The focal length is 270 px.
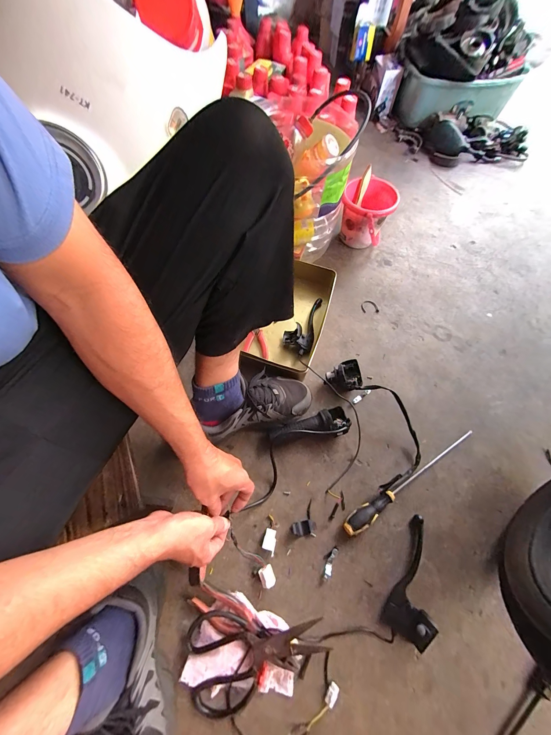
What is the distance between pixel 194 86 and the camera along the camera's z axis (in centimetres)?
49.7

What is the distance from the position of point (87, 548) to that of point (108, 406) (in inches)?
5.81

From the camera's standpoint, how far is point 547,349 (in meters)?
0.685

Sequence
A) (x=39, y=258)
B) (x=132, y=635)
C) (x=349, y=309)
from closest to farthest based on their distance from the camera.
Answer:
(x=39, y=258) < (x=132, y=635) < (x=349, y=309)

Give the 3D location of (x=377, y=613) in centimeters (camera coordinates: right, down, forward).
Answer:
(17.3, 41.7, 45.2)

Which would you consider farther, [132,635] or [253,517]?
[253,517]

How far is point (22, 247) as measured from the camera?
0.189m

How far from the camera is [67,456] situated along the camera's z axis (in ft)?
0.987

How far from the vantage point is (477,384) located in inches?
25.02

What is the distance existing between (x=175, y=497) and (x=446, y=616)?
0.516 m

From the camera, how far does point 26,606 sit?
0.702 ft

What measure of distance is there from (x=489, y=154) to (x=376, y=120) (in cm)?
45.7

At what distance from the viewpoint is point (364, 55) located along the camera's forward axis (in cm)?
104.4

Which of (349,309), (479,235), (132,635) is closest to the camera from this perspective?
(132,635)

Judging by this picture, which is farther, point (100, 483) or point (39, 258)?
point (100, 483)

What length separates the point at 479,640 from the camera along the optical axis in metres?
0.442

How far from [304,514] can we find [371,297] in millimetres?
567

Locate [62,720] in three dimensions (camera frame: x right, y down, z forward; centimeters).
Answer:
(-22.4, 37.1, 28.0)

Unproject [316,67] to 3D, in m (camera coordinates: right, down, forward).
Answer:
(0.124, -0.898, 0.797)

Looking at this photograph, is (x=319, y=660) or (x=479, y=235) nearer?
(x=319, y=660)

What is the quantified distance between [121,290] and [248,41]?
1.324 m

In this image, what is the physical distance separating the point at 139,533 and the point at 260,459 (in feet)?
0.894

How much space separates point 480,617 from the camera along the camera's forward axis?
455 mm
